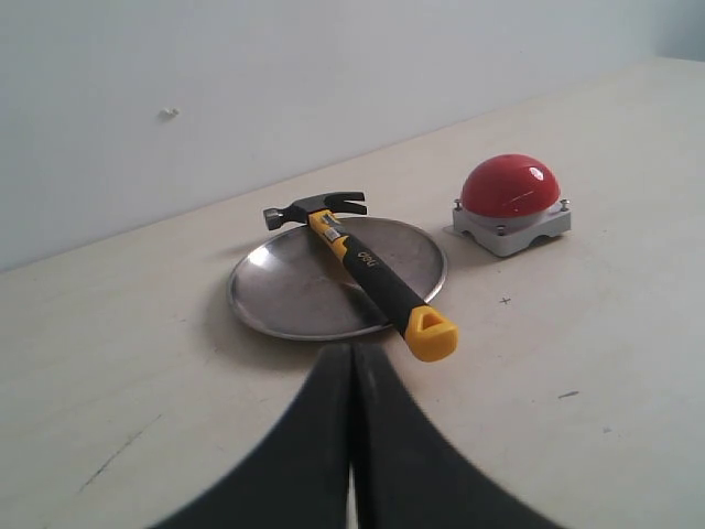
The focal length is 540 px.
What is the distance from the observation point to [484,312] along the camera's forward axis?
44.9cm

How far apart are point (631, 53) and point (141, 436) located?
39.87 inches

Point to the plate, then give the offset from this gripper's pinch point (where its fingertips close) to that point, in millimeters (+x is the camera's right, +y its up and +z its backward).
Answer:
(285, 293), offset (-62, -18, -387)

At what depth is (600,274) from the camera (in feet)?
1.547

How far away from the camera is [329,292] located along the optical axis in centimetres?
49.9

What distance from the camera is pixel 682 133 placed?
0.707 meters

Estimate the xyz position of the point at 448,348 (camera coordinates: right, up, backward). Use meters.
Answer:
(0.066, -0.073, -0.363)

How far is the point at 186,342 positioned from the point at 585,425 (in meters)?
0.317

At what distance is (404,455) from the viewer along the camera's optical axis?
7.5cm

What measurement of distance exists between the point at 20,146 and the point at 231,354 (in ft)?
1.168

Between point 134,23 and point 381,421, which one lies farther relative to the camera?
point 134,23

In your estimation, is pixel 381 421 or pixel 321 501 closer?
pixel 321 501

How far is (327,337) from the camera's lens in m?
0.429

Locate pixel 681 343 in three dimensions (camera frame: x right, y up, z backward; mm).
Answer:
(235, -73, -389)

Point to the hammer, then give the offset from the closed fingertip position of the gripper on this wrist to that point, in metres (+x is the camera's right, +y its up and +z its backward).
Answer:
(370, 274), offset (0.015, 0.004, -0.314)

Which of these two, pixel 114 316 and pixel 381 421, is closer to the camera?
pixel 381 421

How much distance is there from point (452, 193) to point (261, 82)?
278 mm

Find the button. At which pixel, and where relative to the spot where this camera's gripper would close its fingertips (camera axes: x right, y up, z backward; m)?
[509, 187], offset (0.146, 0.081, -0.387)

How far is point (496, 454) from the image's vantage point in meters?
0.330

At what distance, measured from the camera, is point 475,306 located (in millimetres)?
456
